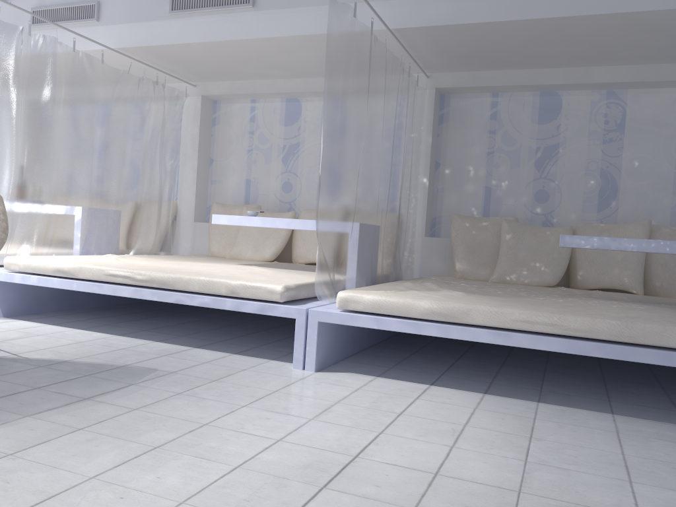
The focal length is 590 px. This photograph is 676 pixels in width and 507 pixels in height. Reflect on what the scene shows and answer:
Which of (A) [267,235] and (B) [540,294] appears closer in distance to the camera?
(B) [540,294]

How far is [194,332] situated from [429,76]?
8.83 feet

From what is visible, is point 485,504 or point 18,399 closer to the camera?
point 485,504

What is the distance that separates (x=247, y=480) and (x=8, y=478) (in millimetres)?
590

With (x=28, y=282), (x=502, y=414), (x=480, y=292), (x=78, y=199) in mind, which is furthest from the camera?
(x=78, y=199)

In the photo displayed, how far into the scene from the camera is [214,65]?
4835 mm

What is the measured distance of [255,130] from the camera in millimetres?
5464

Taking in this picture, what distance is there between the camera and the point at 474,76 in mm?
4523

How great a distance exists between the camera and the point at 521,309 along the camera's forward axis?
249 cm

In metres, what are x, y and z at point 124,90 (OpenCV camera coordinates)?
(-1.70, -1.29, 4.65)

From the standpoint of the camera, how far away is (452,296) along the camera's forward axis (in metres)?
2.82

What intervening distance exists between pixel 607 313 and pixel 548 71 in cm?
244

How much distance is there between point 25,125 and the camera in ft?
12.6

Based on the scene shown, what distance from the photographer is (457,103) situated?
15.7 ft

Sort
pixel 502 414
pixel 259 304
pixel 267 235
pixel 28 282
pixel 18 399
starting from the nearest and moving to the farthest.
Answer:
pixel 18 399 → pixel 502 414 → pixel 259 304 → pixel 28 282 → pixel 267 235

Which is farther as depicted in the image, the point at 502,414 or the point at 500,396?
the point at 500,396

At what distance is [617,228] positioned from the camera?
4.09 meters

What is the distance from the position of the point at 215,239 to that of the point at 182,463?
3725mm

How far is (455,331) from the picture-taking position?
8.40ft

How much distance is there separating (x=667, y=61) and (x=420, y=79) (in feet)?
5.68

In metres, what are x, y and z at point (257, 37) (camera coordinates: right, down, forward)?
(-0.56, -1.51, 4.09)

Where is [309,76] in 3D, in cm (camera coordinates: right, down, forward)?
(-24, -151, 498)

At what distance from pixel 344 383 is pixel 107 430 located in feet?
3.60
